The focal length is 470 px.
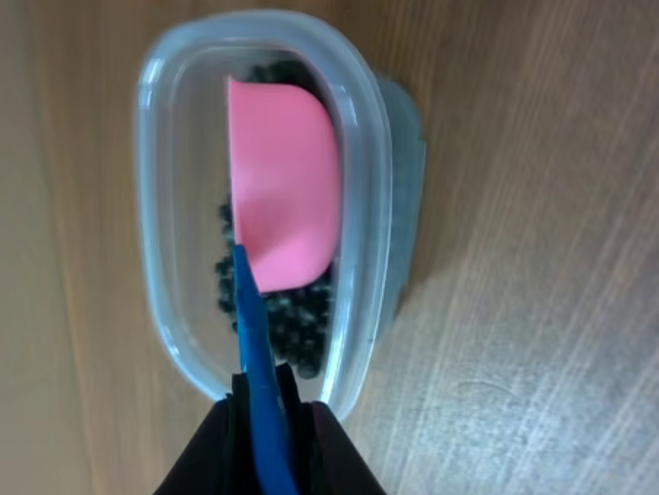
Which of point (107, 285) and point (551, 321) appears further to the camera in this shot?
point (107, 285)

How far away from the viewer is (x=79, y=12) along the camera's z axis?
0.342 metres

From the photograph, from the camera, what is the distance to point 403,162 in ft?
0.617

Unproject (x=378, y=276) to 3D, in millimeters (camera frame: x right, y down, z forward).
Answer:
(15, 9, 155)

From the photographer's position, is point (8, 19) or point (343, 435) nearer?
point (343, 435)

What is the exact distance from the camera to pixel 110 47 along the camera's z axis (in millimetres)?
329

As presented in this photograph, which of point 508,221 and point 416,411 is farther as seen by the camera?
point 416,411

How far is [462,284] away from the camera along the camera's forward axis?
8.23 inches

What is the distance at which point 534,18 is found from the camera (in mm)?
170

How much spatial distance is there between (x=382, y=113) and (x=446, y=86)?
0.067 meters

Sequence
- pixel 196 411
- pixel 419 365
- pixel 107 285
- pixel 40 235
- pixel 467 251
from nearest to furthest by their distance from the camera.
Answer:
pixel 467 251, pixel 419 365, pixel 196 411, pixel 107 285, pixel 40 235

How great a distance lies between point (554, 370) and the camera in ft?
0.641

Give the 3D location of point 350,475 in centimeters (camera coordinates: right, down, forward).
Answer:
(0.3, 3.1, 6.5)

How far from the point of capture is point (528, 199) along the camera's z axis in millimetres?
185

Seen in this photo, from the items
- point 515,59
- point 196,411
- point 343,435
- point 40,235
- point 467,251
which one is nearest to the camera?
point 343,435

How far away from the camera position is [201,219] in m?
0.228

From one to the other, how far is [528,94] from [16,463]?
619 mm

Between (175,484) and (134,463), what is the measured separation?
0.506 m

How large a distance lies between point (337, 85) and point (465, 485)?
0.647 ft

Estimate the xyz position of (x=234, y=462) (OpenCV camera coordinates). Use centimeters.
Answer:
(-1.5, 3.3, 7.1)

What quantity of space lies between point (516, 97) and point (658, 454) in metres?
0.137

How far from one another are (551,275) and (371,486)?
0.148 meters

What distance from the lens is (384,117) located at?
139 mm
